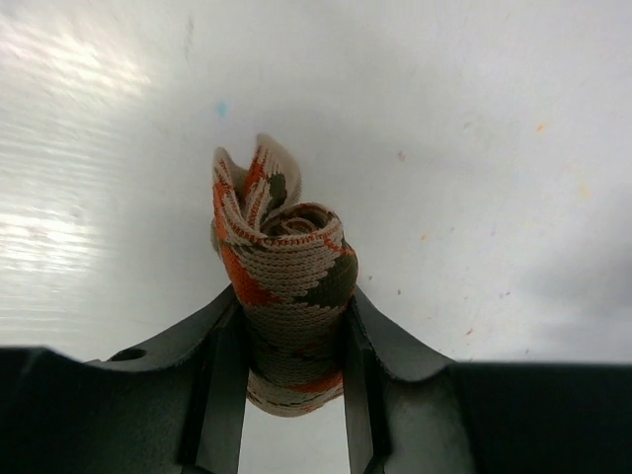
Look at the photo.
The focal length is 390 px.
### Depth of the spot at pixel (320, 346) from the viewer (inches)?
4.5 inches

### If I'm looking through this camera, how far away is the spot at pixel (256, 50) (inches)?
7.0 inches

### Would the spot at pixel (216, 62) be more than 9 inches from the camera in this shot? Write 1 for yes and 0 for no.
0

### Quick one: depth of the spot at pixel (576, 449) (inches)?
1.2 inches

### Could you estimate how far the spot at pixel (255, 231) is from the camera (inches)?
3.9 inches

